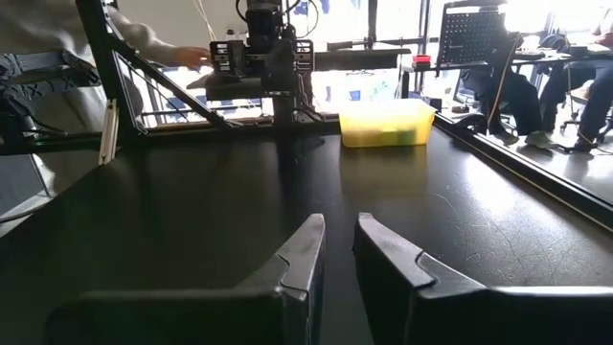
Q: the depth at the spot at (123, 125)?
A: Approx. 0.695 m.
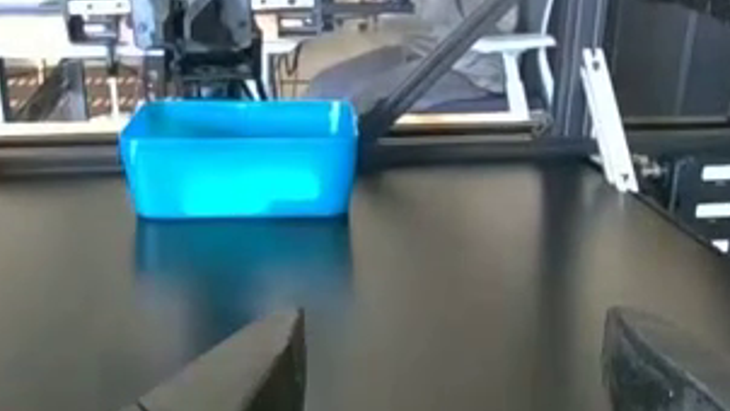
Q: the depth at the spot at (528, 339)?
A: Approx. 0.455 m.
